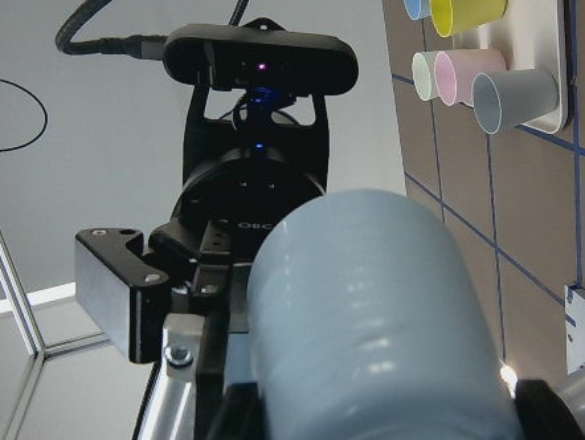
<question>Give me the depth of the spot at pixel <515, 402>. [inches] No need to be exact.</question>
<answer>approx. 6 inches</answer>
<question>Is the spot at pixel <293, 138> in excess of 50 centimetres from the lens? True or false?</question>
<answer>false</answer>
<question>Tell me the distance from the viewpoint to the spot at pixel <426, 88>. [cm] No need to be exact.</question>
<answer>approx. 95 centimetres</answer>
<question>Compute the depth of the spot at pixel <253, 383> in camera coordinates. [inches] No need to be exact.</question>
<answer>approx. 6 inches</answer>
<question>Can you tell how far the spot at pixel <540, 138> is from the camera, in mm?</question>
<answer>approx. 791 millimetres</answer>
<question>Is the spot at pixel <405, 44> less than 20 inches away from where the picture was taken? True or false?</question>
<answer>false</answer>
